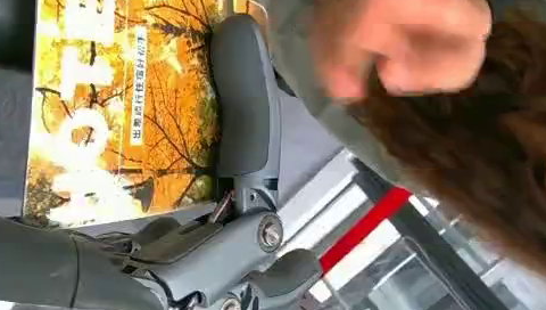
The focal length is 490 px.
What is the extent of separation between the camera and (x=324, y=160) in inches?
138.74

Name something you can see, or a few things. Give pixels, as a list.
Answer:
- card (126, 76)

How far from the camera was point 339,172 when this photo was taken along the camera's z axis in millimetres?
3668

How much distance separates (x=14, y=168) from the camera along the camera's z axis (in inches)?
65.82

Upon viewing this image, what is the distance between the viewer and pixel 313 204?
149.46 inches

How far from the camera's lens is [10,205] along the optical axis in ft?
5.97

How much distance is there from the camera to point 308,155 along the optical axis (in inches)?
128.87

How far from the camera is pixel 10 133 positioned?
5.062ft

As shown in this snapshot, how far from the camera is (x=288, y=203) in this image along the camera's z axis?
3.70 m
